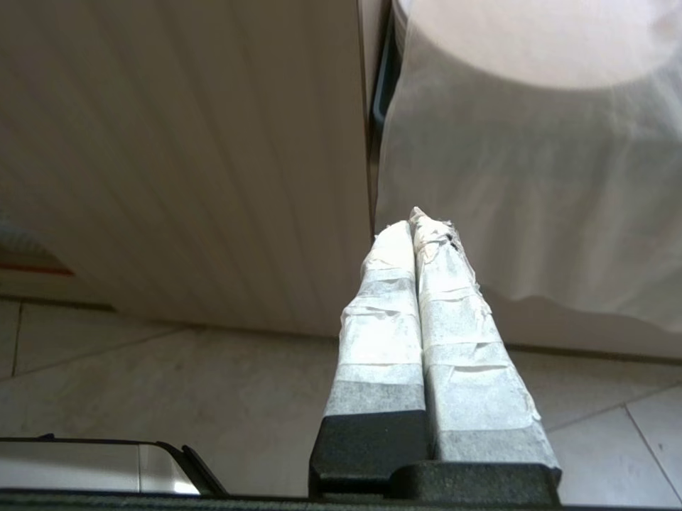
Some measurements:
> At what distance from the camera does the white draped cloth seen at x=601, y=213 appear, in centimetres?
39.7
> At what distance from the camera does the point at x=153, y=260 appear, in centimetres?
58.2
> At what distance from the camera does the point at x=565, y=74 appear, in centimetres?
33.3
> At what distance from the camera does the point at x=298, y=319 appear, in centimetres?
67.6
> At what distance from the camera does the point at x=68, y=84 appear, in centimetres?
36.1
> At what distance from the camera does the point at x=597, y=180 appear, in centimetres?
36.8
